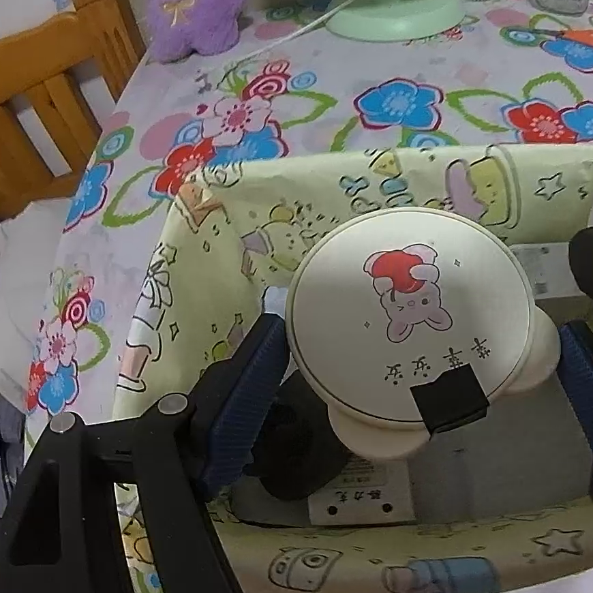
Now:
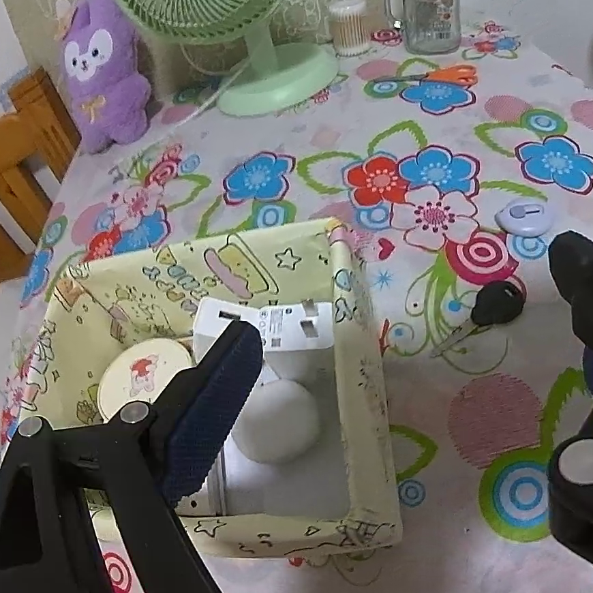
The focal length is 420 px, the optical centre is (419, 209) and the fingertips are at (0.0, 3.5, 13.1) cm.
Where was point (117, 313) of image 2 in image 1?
[256, 241]
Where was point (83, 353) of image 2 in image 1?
[207, 296]
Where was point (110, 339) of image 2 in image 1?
[239, 277]
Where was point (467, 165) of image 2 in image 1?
out of view
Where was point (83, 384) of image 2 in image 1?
[206, 343]
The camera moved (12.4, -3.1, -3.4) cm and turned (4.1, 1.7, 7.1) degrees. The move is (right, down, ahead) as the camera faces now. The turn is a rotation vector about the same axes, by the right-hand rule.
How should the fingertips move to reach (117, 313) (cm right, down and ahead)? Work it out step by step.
Match in image 1: (256, 241)
Lens distortion: too large to triangulate
Depth by eye ≈ 22.7 cm
Right of the camera ≈ -20.7 cm
Down from the camera ≈ 7.1 cm
Offset = (right, down, depth) - fingertips = (-20.7, 7.1, 22.7) - (0.0, 3.5, 13.1) = (-20.7, 3.6, 9.6) cm
Between the fingers? no
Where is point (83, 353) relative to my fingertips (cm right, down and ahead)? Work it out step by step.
Match in image 1: (207, 296)
Lens distortion: too large to triangulate
Depth by eye ≈ 19.3 cm
Right of the camera ≈ -21.6 cm
Down from the camera ≈ 9.3 cm
Offset = (right, down, depth) - fingertips = (-21.6, 9.3, 19.3) - (0.0, 3.5, 13.1) = (-21.6, 5.8, 6.2) cm
Between the fingers? no
